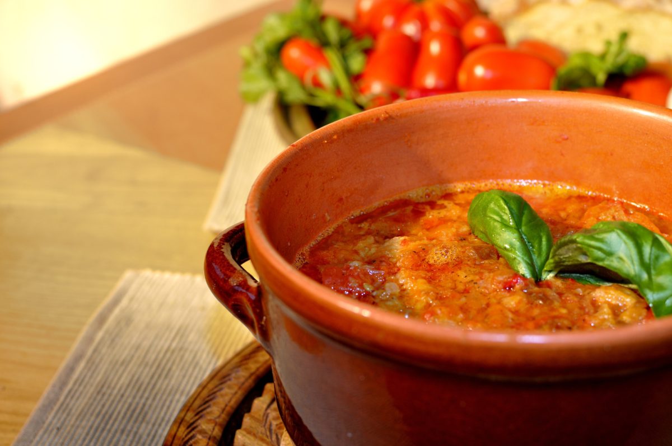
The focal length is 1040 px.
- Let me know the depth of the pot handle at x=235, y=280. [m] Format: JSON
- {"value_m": 0.38}
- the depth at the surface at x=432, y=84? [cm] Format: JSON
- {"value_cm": 75}
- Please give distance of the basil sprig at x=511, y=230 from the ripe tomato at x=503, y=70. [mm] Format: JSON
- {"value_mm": 338}
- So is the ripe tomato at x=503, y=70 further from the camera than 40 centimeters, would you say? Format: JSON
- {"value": true}
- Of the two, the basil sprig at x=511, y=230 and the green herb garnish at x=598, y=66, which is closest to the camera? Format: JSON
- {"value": "basil sprig"}
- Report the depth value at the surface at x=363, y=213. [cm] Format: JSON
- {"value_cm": 46}
